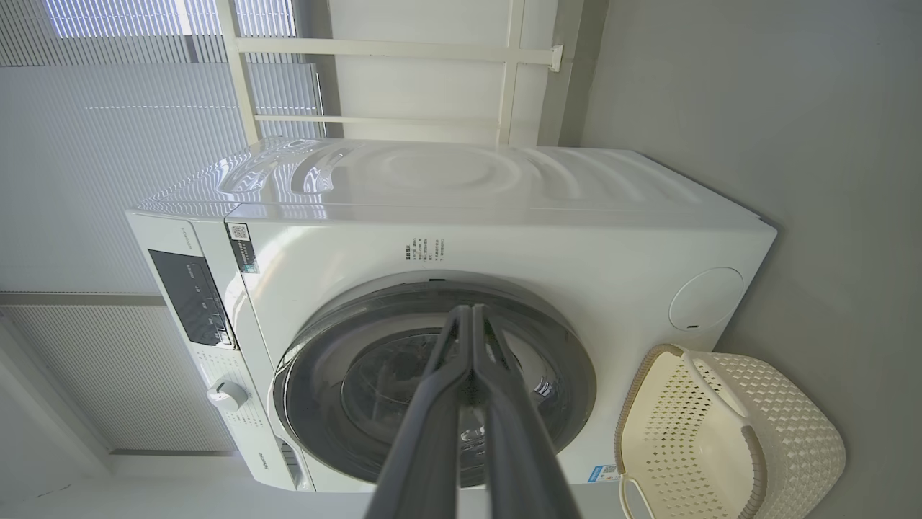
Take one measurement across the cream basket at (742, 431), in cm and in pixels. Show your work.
Actual span: about 30.1 cm
Edge pixels: (615, 431), (837, 431)
Span in the image = 837 - 615 = 222 px
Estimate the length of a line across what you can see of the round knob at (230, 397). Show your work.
Actual span: about 5.2 cm
Edge pixels: (215, 382), (240, 407)
Span in the image = sqrt((240 - 215)^2 + (407 - 382)^2) = 35 px
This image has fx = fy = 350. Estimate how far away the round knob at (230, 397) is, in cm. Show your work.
Depth = focal length * actual span / span in the image = 350 * 5.2 / 35 = 52.0 cm
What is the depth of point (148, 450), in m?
1.81
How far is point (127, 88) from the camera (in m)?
1.02
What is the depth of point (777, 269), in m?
0.46
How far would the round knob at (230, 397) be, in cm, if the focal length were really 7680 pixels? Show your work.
Depth = focal length * actual span / span in the image = 7680 * 5.2 / 35 = 1141.0 cm
